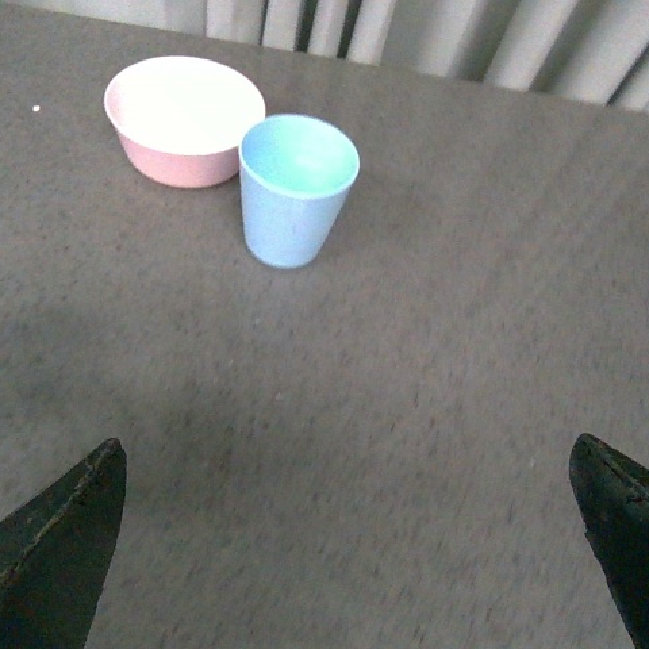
the pink bowl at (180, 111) depth along approach from the jaw tips: 0.413 metres
claw alignment to the pink bowl: Left 0.113 metres, then up 0.003 metres
